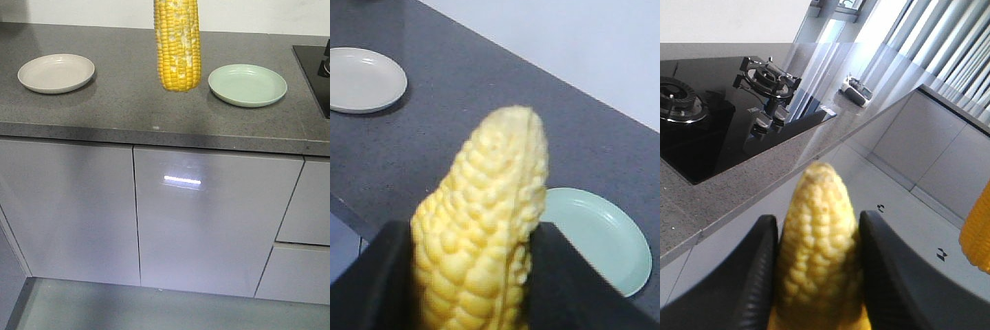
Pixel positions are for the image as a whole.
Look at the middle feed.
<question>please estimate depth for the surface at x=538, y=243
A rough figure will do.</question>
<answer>About 11 centimetres.</answer>
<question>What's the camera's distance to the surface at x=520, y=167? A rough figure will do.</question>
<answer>Roughly 11 centimetres.</answer>
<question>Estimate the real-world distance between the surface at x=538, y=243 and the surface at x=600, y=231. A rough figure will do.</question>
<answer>Close to 68 centimetres.</answer>
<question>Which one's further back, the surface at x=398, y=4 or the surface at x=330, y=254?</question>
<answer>Looks like the surface at x=398, y=4.</answer>
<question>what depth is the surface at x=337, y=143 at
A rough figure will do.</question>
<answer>Depth: 78 centimetres.</answer>
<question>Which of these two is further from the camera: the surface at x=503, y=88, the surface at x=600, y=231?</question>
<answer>My answer is the surface at x=503, y=88.</answer>
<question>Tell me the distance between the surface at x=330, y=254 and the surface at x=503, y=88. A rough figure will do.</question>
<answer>Roughly 47 centimetres.</answer>
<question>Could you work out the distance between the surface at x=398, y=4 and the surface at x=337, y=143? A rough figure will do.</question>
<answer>I'd say 52 centimetres.</answer>
